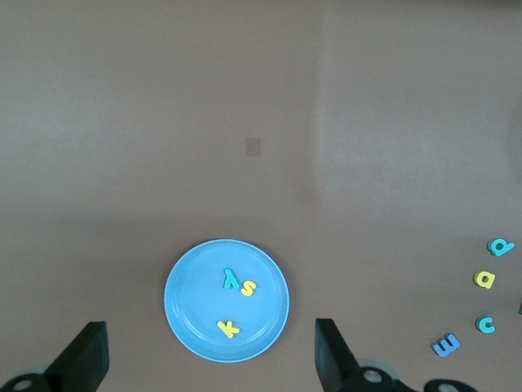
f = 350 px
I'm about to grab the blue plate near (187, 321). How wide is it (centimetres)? 19.9 cm
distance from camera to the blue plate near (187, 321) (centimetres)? 57.0 cm
